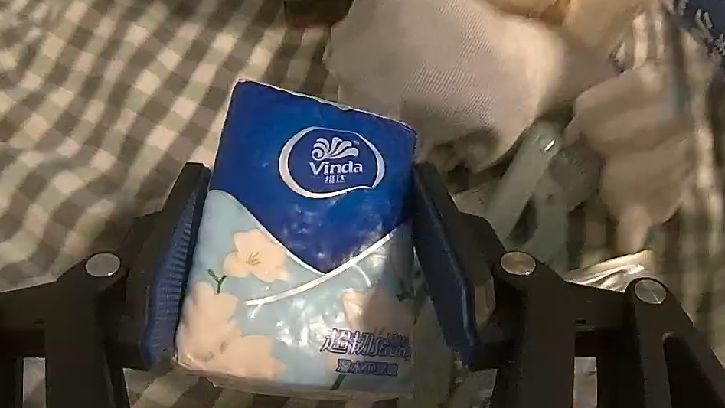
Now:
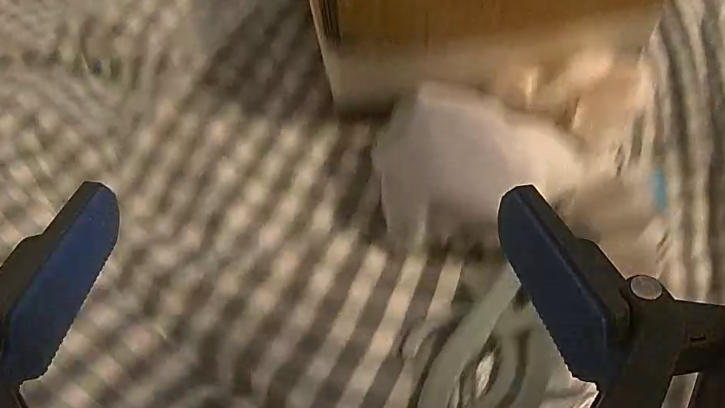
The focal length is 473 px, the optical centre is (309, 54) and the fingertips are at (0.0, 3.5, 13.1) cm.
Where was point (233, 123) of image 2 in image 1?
[157, 25]
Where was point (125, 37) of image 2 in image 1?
out of view
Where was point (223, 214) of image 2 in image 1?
[141, 133]
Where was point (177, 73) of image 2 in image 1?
out of view
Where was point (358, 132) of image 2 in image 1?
[309, 34]
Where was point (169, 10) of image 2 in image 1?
out of view
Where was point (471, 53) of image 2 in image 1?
out of view
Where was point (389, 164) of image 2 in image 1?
[348, 63]
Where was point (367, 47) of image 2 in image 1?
out of view
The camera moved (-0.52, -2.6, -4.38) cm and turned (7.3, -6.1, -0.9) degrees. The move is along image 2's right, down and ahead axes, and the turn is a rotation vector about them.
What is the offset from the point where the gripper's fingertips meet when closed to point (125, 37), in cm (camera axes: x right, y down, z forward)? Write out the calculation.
In image 1: out of view, so can't triangulate
Depth ≈ 30.0 cm
Right of the camera ≈ -12.3 cm
Down from the camera ≈ -1.2 cm
Offset = (right, down, depth) - fingertips = (-12.3, -1.2, 30.0) - (0.0, 3.5, 13.1) = (-12.3, -4.7, 16.9) cm
Between the fingers? no
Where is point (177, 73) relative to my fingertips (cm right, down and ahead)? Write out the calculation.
In image 1: out of view, so can't triangulate
Depth ≈ 27.5 cm
Right of the camera ≈ -7.9 cm
Down from the camera ≈ 1.1 cm
Offset = (right, down, depth) - fingertips = (-7.9, 1.1, 27.5) - (0.0, 3.5, 13.1) = (-7.9, -2.4, 14.4) cm
Between the fingers? no
